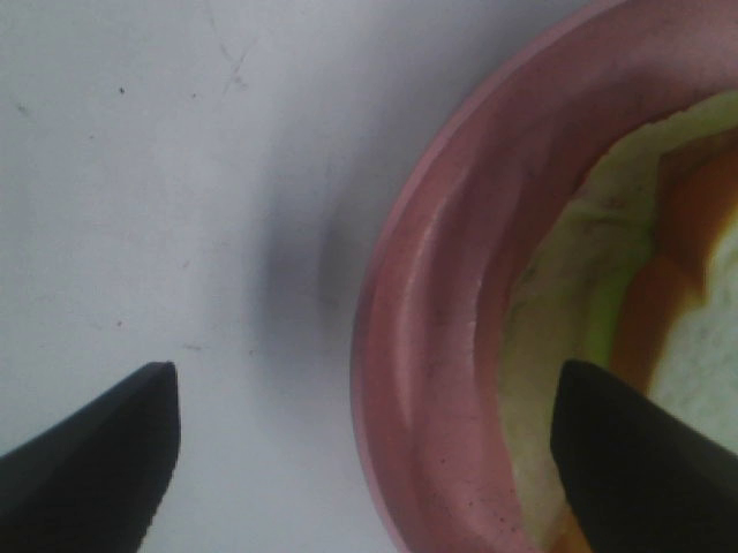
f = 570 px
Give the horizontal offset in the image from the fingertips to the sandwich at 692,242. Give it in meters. right: 0.077
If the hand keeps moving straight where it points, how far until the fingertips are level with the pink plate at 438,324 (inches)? 2.2
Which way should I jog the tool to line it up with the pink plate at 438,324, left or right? right
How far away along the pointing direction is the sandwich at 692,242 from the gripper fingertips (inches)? 1.0
